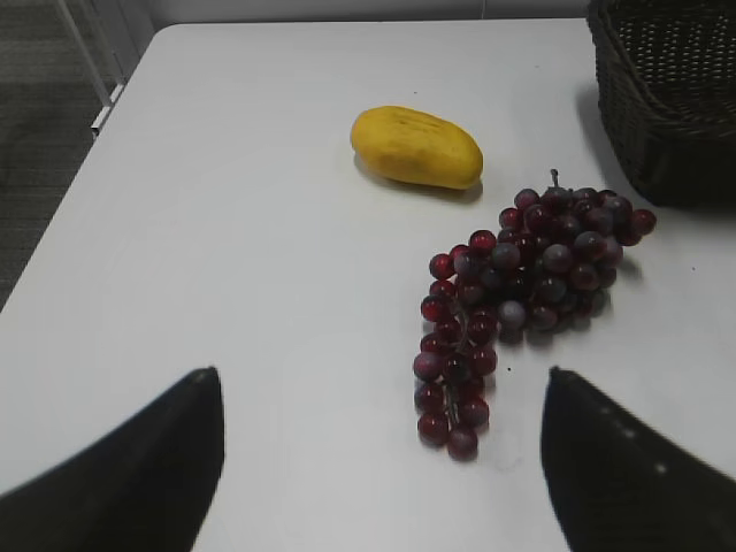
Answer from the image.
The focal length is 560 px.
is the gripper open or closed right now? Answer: it's open
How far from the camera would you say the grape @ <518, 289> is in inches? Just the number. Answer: 14.8
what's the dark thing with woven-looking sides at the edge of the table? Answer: it looks like a dark basket.
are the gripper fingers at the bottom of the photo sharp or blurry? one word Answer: blurry
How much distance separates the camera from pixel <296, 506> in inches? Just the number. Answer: 12.4
